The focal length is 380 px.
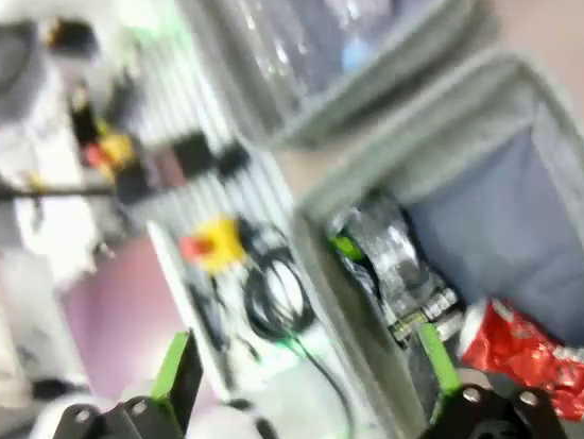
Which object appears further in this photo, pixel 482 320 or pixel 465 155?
pixel 465 155

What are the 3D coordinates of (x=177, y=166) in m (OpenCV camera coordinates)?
(-0.175, -0.082, 0.573)

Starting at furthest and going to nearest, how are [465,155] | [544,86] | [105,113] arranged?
[105,113]
[465,155]
[544,86]

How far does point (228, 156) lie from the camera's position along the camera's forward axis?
64.9 centimetres

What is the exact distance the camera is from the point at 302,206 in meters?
0.299

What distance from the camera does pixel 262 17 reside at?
1.282 feet

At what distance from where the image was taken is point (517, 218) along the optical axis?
0.259 m

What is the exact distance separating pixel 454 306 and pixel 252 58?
314 mm

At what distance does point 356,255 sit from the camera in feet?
1.081

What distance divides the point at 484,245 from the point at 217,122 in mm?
517

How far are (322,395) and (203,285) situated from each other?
0.271m

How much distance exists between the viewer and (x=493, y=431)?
8.2 centimetres

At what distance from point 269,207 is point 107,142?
0.505 metres

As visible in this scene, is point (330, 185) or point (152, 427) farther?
point (330, 185)

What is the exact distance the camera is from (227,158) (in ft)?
2.137

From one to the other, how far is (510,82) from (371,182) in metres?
0.127

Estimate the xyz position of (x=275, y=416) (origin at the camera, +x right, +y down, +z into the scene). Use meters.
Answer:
(-0.023, 0.270, 0.488)

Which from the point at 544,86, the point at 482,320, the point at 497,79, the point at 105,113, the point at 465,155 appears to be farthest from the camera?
the point at 105,113

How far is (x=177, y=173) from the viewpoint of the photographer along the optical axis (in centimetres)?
57.0

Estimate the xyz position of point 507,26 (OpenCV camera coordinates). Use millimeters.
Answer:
(174, -158, 253)

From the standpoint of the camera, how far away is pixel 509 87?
0.775 ft

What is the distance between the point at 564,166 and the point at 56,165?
3.538 feet
